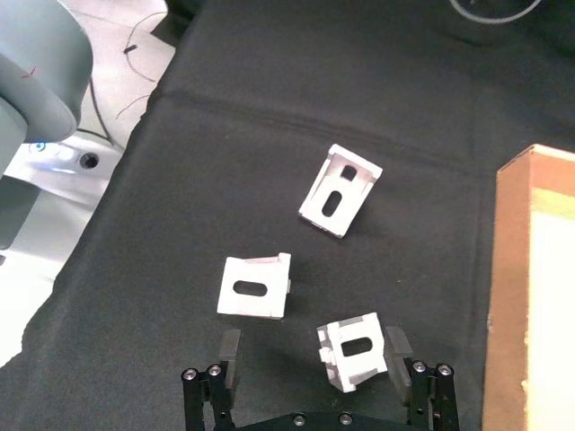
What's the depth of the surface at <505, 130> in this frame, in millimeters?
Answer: 288 millimeters
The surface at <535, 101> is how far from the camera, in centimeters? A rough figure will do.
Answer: 30 centimeters
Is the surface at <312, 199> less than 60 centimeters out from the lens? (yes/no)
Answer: Yes
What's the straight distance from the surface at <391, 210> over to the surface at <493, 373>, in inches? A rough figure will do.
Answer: 5 inches
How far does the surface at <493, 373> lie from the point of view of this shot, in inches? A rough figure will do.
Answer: 9 inches
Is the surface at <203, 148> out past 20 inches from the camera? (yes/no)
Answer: No
